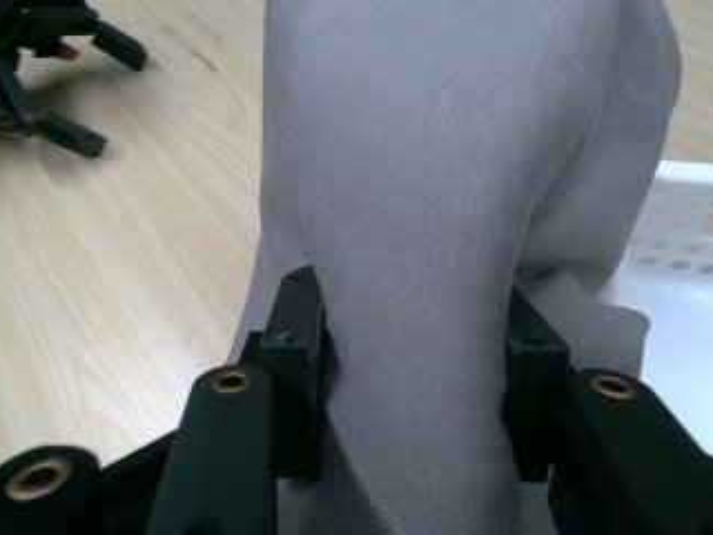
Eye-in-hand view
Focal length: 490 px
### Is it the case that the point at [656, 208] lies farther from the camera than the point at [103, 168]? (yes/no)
No.

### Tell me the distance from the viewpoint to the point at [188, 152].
Approx. 351 mm.

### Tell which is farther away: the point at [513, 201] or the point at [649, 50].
The point at [649, 50].

